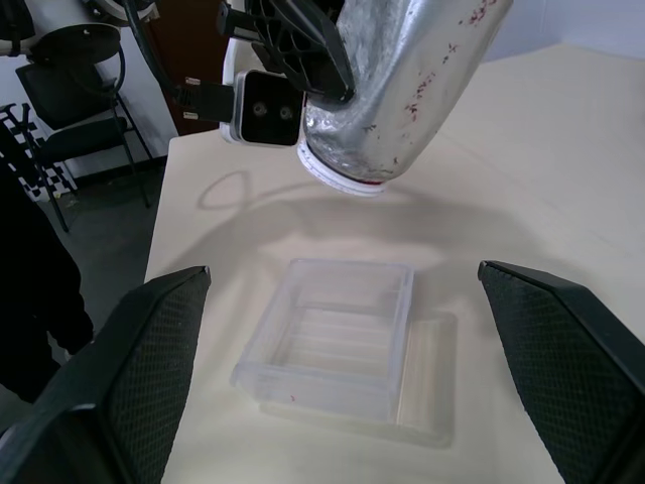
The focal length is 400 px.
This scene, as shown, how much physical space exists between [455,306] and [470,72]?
21.7cm

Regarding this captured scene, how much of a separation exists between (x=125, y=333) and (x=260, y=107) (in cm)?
19.9

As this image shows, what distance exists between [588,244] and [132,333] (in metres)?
0.393

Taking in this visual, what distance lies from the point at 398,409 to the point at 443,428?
0.096 ft

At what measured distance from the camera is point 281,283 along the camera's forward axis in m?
0.352

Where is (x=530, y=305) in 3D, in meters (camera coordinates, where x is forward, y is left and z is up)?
(0.080, -0.043, -0.013)

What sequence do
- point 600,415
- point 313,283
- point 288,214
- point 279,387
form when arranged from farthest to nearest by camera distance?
point 288,214 > point 313,283 > point 279,387 > point 600,415

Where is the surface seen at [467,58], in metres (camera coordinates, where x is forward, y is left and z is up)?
(0.134, -0.050, 0.061)

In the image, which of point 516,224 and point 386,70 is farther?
point 516,224

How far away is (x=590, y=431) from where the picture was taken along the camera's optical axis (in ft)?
0.209

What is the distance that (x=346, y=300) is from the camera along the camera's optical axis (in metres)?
0.342

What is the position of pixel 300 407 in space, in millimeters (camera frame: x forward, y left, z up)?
(272, 11, -114)

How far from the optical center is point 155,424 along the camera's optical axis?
2.70 inches

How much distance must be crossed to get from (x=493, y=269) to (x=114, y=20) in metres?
0.335

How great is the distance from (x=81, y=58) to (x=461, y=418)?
0.387m

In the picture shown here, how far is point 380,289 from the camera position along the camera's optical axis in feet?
1.132

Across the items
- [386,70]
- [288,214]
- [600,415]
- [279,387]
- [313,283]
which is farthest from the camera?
[288,214]

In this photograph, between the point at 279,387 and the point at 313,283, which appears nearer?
the point at 279,387

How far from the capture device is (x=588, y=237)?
358mm

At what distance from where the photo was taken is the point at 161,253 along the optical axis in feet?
1.494

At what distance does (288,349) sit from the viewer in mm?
313

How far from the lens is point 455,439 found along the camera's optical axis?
238mm
